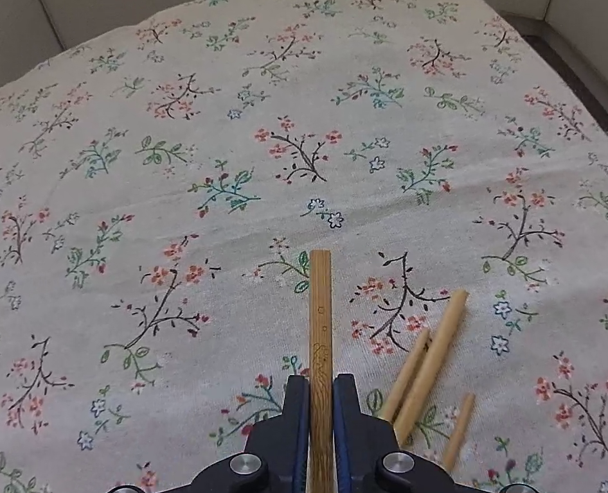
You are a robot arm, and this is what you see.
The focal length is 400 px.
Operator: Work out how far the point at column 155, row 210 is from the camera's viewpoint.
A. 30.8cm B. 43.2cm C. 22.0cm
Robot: C. 22.0cm
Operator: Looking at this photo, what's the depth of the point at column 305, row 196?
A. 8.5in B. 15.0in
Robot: A. 8.5in
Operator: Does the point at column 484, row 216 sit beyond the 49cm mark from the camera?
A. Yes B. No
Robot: B. No
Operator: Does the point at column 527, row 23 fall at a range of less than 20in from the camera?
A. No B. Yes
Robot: A. No
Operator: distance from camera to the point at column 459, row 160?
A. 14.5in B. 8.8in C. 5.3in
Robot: B. 8.8in
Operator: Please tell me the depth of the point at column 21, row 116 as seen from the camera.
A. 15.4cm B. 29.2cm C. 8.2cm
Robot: B. 29.2cm
